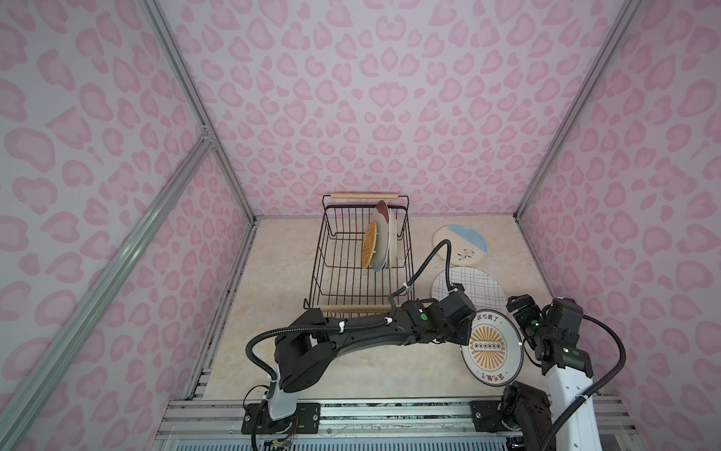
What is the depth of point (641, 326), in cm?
72.1
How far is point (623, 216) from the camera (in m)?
0.77
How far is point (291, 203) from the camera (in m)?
1.22
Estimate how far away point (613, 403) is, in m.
0.79
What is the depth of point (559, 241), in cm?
103.1
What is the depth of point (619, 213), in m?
0.78
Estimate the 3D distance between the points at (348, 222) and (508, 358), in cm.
69.0
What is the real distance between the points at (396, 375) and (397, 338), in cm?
34.9
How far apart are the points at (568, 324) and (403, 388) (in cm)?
45.4
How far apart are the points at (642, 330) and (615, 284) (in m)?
0.13
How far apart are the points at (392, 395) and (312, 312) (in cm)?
46.5
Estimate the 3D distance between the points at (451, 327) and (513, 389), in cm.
22.6
